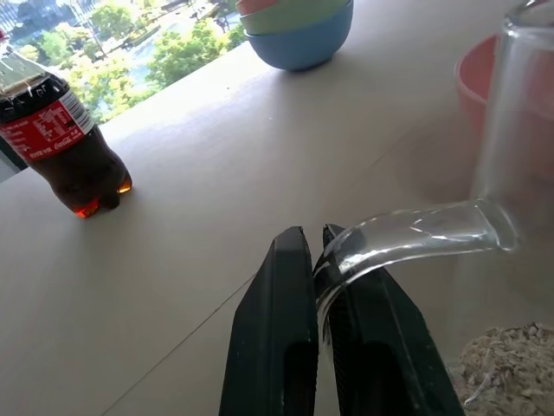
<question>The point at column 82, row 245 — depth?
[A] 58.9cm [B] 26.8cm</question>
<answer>B</answer>
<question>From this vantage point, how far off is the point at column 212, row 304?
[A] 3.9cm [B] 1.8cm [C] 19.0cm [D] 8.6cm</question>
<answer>C</answer>
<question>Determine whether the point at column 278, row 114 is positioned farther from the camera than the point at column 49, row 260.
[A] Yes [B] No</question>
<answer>A</answer>
